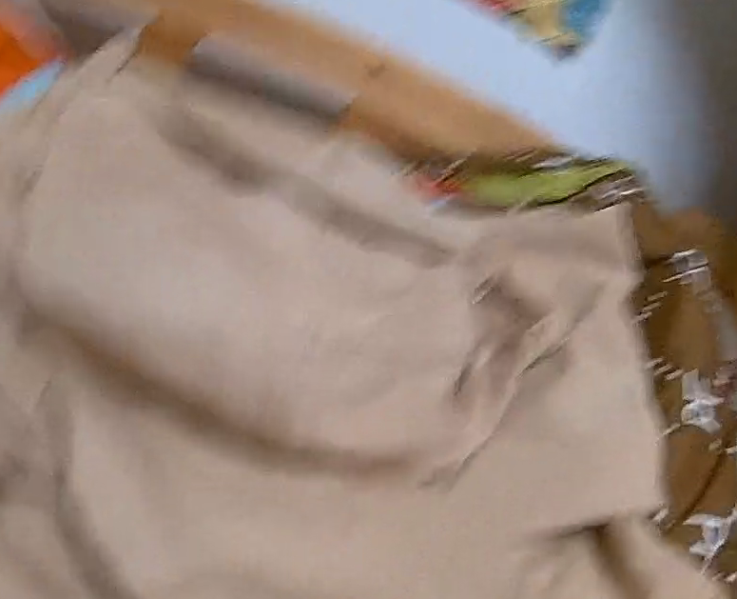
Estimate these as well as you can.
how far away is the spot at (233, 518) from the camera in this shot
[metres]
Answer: It's 0.231 metres away.
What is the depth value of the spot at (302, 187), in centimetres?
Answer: About 38.2 centimetres from the camera.
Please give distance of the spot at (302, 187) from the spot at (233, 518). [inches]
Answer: I'd say 8.0 inches.
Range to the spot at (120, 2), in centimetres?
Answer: Around 56.0 centimetres.
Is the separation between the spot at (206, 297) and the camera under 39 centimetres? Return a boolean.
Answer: True
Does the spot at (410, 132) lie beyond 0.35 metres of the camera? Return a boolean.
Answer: True
